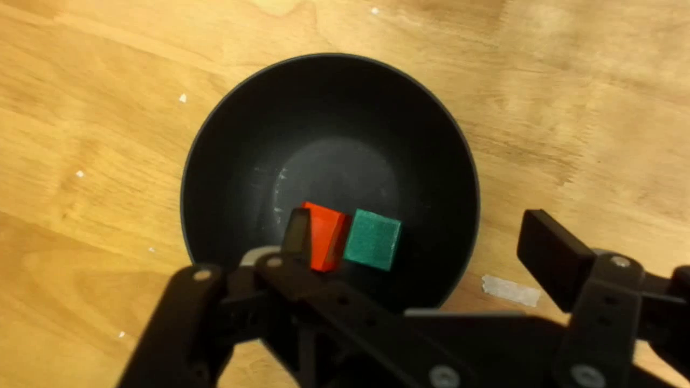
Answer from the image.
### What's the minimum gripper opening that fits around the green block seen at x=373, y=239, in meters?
0.033 m.

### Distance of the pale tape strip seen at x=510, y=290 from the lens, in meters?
0.273 m.

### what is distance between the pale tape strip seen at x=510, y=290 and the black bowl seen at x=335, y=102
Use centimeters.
17.6 cm.

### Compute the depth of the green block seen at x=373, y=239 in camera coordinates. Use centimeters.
26.1 cm.

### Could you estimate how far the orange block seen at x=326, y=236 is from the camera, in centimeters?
25.2 cm.

